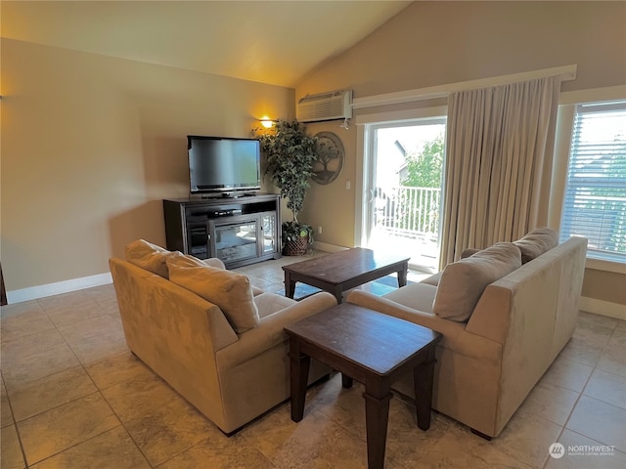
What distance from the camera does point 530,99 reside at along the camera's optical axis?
338 centimetres

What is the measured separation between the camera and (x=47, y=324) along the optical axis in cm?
308

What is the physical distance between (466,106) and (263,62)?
8.68 ft

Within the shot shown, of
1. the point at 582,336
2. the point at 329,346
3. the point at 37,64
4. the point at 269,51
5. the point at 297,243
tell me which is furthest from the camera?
the point at 297,243

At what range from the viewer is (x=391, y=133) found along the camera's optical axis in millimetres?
4816

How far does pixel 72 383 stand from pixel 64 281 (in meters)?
2.01

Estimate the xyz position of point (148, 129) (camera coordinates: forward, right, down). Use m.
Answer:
(4.25, -1.98, -1.26)

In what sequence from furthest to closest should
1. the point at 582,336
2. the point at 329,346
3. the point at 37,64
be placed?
the point at 37,64 → the point at 582,336 → the point at 329,346

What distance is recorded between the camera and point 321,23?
421 centimetres

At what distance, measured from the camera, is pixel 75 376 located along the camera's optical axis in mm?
2336

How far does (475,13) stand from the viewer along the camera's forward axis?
3.69m

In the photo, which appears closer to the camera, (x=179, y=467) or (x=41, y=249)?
(x=179, y=467)

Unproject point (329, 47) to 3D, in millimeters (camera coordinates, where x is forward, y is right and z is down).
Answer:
(4734, 215, -2501)

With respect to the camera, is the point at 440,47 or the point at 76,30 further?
the point at 440,47

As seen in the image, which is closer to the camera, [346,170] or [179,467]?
[179,467]

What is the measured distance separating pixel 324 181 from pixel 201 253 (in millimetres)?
2223

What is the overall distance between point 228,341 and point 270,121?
433 cm

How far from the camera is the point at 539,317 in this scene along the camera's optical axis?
1.97 m

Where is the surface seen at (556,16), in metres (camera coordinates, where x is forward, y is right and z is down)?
(3.20, 2.19, -1.97)

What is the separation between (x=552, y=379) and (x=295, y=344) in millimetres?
1742

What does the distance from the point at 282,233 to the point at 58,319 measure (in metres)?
2.99

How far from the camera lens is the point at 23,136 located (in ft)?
11.3

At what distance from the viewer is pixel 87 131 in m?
3.81
